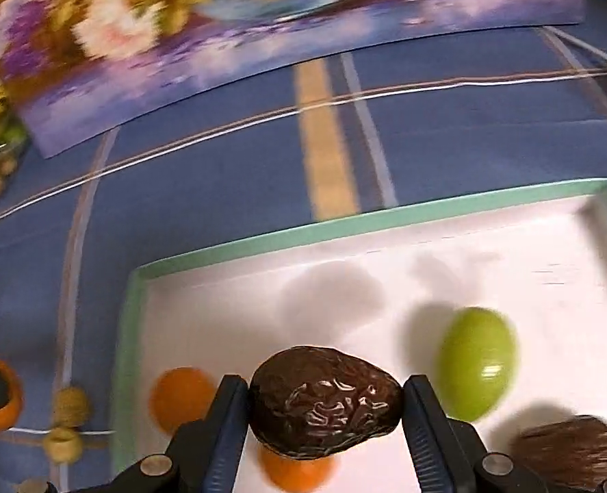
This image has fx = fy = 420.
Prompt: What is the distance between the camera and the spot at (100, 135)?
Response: It's roughly 39 centimeters from the lens.

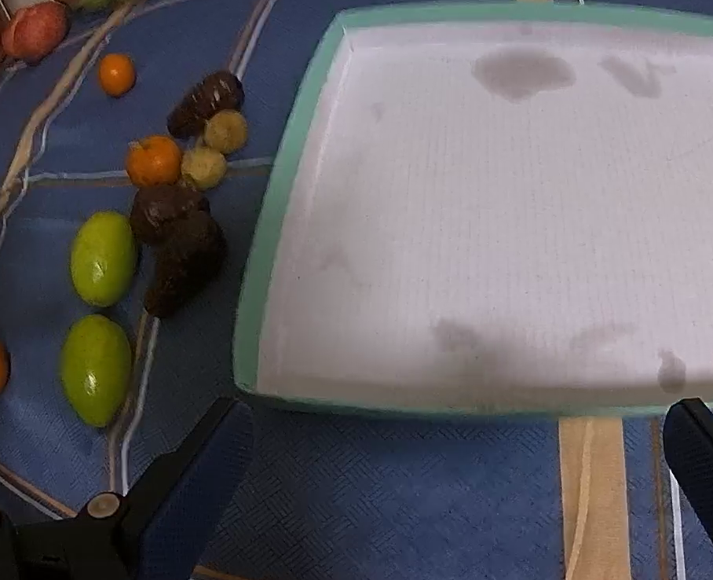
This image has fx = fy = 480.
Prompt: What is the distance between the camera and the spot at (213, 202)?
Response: It's roughly 26 centimeters from the lens.

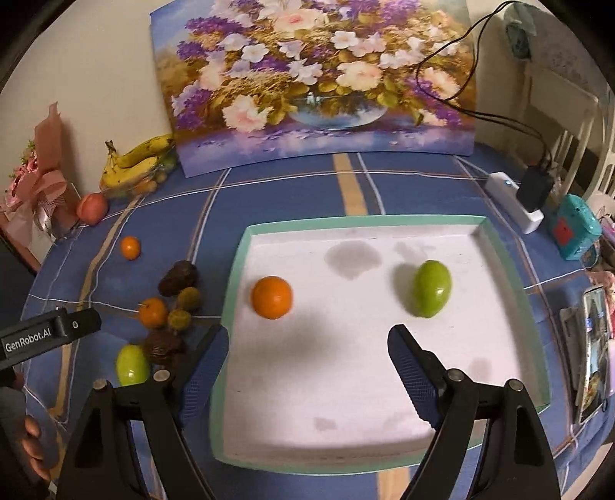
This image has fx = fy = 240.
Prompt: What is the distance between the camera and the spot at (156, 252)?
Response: It's roughly 29 centimeters from the lens.

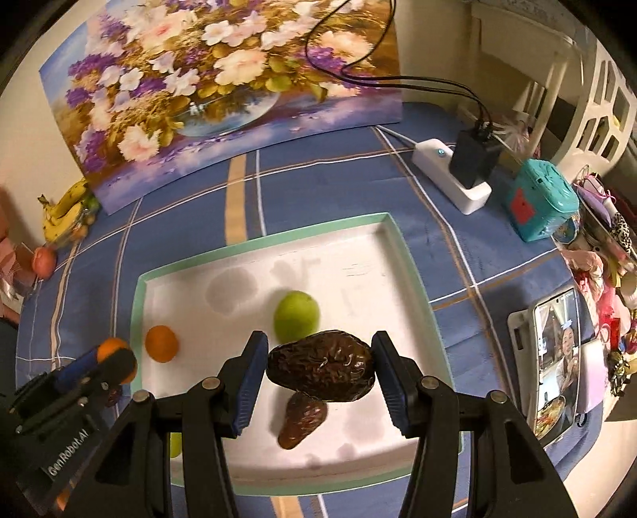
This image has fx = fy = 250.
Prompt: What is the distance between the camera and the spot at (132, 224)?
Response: It's roughly 31 centimeters from the lens.

